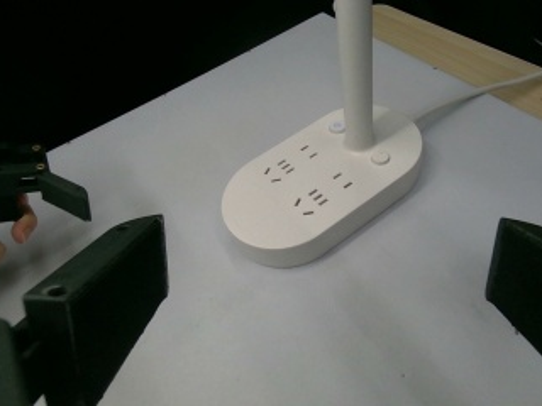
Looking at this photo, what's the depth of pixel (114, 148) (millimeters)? 428
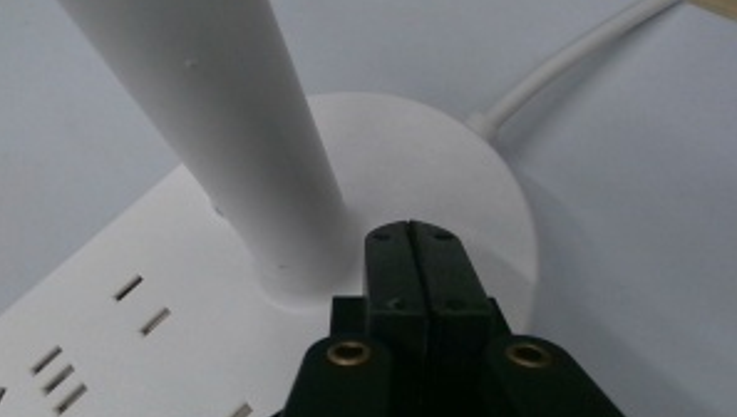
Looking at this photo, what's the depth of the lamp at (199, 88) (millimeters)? 67
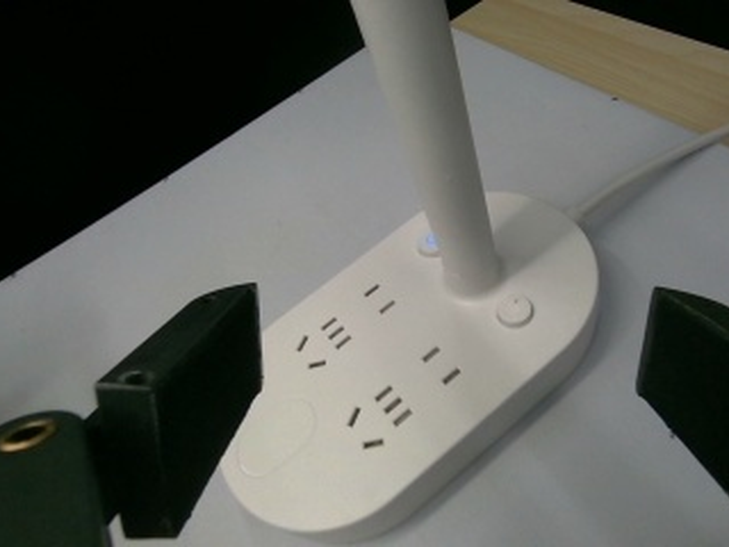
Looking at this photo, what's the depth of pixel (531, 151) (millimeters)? 285
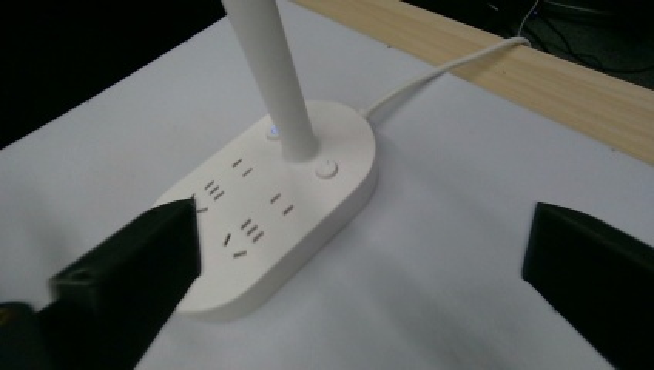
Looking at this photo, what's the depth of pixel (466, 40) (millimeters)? 349
